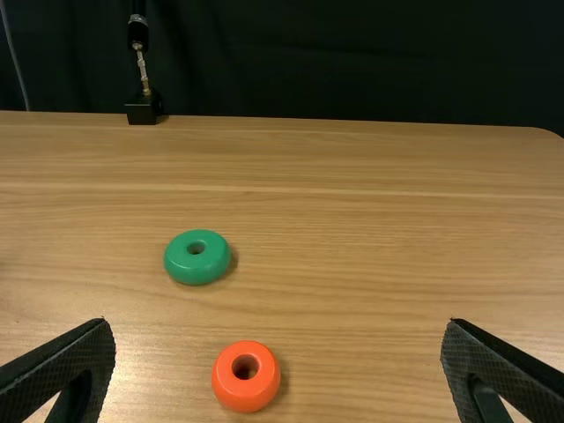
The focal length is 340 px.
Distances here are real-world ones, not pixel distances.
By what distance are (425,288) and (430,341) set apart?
0.174 ft

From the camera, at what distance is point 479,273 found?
312 millimetres

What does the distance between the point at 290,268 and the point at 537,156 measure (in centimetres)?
44.6

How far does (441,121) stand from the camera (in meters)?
0.681

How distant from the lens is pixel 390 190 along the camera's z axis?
421mm

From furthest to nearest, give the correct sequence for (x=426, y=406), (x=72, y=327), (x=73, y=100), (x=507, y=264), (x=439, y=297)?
1. (x=73, y=100)
2. (x=507, y=264)
3. (x=439, y=297)
4. (x=72, y=327)
5. (x=426, y=406)

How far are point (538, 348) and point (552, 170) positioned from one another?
1.090ft

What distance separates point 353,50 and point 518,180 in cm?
36.1

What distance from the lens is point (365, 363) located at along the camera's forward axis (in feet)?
0.788

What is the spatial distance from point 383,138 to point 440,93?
215mm

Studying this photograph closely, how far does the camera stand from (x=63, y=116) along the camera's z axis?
58.8 centimetres

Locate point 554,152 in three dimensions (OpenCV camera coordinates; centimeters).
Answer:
(42.5, -9.2, 51.6)

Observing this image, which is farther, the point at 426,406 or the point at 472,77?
the point at 472,77

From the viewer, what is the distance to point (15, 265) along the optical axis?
308 mm

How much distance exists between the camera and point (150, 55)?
2.205 feet

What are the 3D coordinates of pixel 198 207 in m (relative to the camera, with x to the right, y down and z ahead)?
(-0.087, -0.006, 0.385)

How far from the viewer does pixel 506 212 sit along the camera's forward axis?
38.9 centimetres

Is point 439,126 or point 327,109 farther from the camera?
point 327,109

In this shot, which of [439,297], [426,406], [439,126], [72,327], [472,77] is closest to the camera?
[426,406]

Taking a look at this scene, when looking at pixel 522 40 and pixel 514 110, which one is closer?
pixel 522 40

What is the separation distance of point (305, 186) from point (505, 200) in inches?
9.54

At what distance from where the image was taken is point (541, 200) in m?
0.411

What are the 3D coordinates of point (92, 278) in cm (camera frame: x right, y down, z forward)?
(-16.1, 5.7, 29.8)
